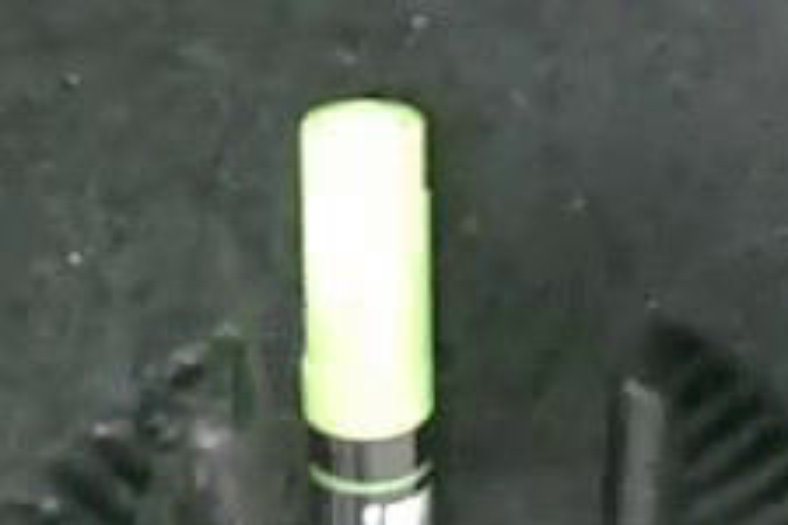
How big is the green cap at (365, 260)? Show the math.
True size ≈ 2.7 cm
Endpoints: (365, 99), (365, 439)
Apparent size = 439 - 99 = 340 px
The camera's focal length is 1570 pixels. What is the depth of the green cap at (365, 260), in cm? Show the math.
Depth = focal length * true size / apparent size = 1570 * 2.7 / 340 = 12.5 cm
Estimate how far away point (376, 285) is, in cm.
12.4
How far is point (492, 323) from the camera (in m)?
0.13
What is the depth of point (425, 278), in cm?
12.7
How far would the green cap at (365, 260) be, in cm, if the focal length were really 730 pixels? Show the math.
Depth = focal length * true size / apparent size = 730 * 2.7 / 340 = 5.8 cm
